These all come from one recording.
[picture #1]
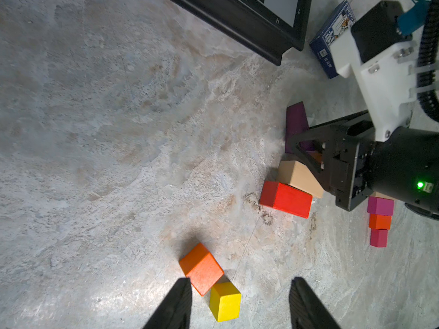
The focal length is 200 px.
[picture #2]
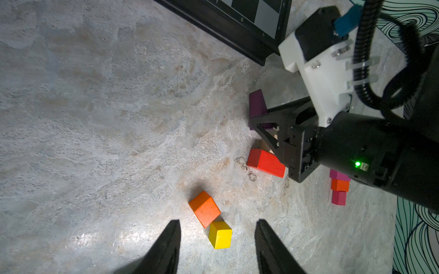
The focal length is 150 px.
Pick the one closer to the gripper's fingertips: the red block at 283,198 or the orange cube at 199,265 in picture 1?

orange cube

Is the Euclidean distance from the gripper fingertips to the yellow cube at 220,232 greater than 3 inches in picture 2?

yes

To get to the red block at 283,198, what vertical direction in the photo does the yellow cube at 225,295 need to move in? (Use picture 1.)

up

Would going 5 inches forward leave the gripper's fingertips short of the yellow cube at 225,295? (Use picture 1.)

no

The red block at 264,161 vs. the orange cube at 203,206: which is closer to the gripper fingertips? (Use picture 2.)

orange cube

